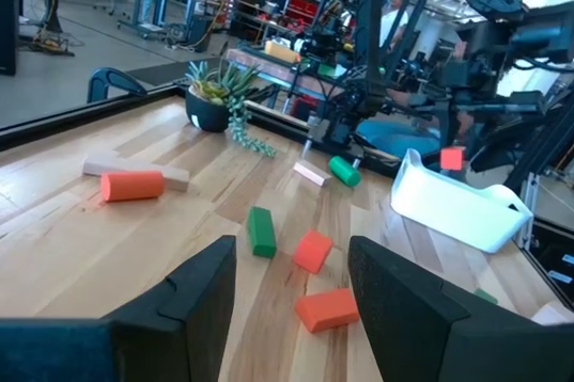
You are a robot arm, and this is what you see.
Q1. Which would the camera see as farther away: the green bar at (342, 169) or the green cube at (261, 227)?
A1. green bar

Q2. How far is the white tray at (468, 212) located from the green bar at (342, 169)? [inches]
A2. 8

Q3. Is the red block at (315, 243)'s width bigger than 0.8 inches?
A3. yes

